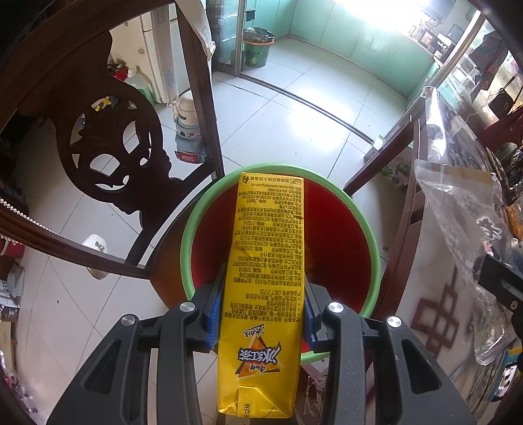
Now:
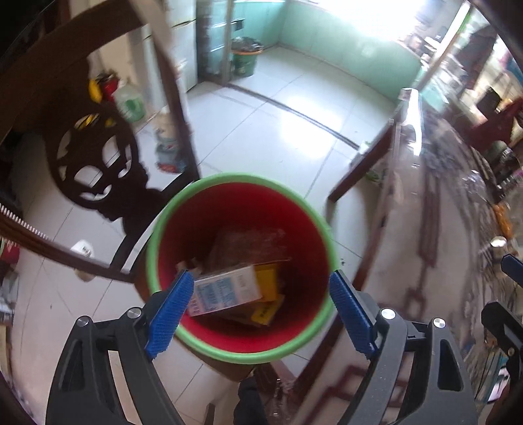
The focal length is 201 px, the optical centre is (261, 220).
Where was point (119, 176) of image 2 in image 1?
[141, 163]
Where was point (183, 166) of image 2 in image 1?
[205, 155]
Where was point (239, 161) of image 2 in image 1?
[254, 152]
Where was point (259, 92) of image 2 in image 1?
[271, 83]
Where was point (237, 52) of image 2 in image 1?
[249, 43]
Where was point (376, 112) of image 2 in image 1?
[387, 105]
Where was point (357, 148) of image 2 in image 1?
[371, 142]
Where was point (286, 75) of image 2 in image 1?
[298, 67]
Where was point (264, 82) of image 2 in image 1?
[276, 73]
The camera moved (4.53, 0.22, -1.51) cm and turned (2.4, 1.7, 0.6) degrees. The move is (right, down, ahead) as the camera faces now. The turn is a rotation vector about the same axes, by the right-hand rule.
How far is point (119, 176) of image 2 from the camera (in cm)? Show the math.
Match in image 1: (141, 163)
Lens distortion: too large to triangulate
Depth by eye ≈ 29.0 cm
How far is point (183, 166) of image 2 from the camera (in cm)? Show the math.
Match in image 1: (205, 155)
Lens distortion: too large to triangulate
Depth by eye ≈ 45.8 cm
